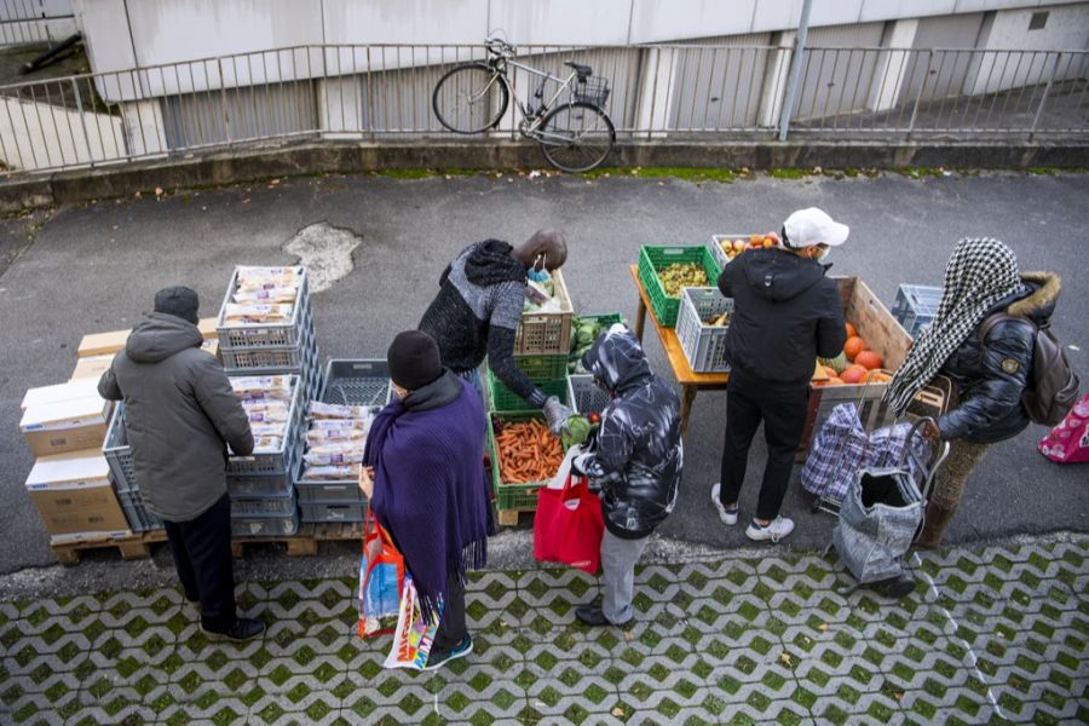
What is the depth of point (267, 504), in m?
5.227
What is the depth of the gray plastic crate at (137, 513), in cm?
522.7
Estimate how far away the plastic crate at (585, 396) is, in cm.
623.0
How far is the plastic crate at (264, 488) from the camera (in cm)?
513.7
